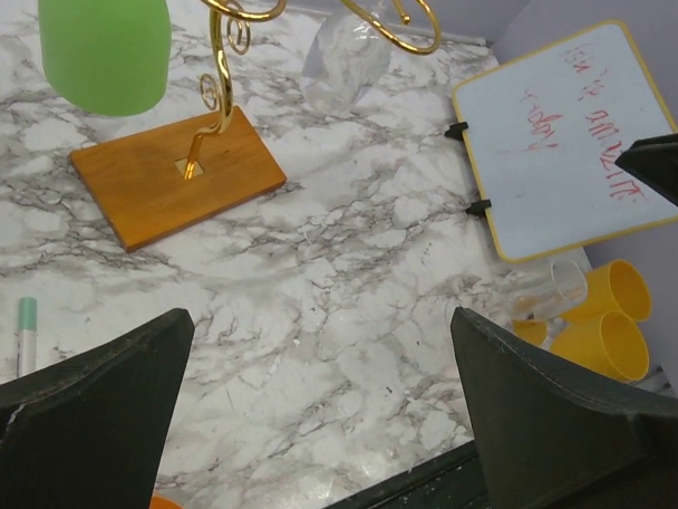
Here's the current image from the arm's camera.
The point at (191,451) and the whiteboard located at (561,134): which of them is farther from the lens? whiteboard located at (561,134)
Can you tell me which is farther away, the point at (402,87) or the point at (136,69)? point at (402,87)
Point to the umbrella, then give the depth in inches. no umbrella visible
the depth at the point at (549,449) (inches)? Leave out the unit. 3.2
